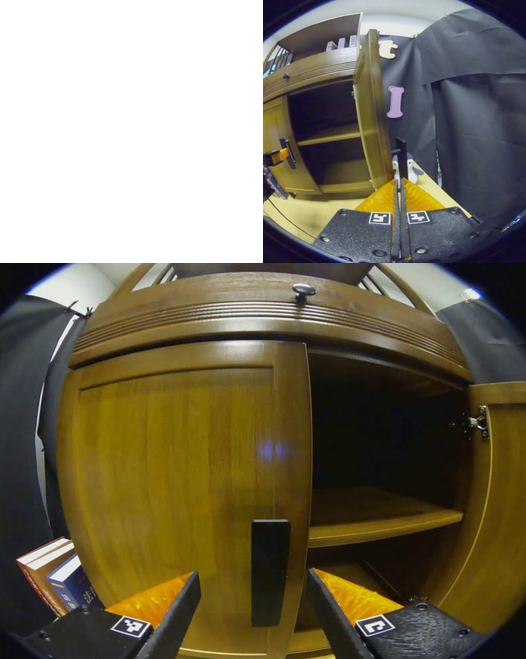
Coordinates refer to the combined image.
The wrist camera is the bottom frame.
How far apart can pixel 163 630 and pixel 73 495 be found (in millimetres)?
202

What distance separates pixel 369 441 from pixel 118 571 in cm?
56.7

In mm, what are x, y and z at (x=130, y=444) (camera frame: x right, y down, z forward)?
(-121, -21, 170)

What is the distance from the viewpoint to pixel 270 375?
0.570 feet

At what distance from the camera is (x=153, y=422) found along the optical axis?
0.171 metres

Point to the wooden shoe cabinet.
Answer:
(260, 314)

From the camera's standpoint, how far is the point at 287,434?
0.181 m

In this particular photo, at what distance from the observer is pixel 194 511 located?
183mm

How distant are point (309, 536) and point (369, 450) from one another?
0.390 metres

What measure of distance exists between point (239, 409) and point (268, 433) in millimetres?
33

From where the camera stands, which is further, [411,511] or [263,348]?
[411,511]

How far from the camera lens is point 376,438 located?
18.83 inches

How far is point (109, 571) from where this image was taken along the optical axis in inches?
7.02

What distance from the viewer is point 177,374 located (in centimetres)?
16.7

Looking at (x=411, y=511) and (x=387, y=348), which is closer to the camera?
(x=387, y=348)

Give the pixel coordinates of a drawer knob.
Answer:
(304, 290)

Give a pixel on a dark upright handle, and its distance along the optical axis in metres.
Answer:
[270,572], 0.180 metres

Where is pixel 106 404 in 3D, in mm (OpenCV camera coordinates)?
(-149, -66, 163)

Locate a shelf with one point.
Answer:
[376, 518]

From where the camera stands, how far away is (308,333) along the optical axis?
167mm
